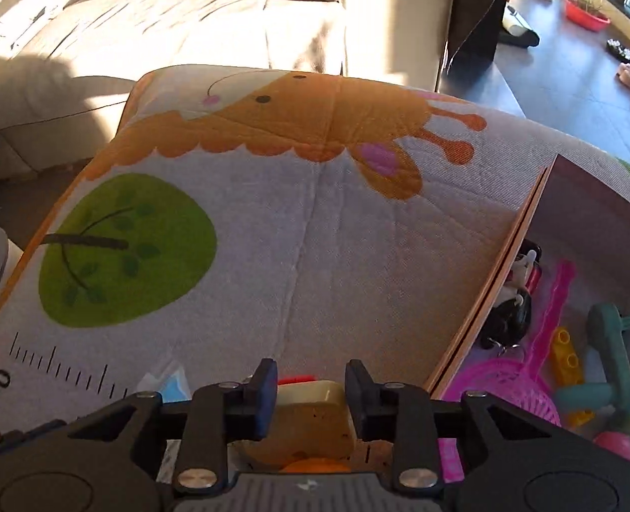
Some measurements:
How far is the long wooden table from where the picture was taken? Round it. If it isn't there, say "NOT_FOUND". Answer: NOT_FOUND
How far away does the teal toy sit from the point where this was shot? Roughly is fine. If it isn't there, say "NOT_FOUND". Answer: about 157 millimetres
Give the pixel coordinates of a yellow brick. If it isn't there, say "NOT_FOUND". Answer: (x=567, y=348)
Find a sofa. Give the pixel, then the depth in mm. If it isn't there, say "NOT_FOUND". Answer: (x=203, y=16), 653 millimetres
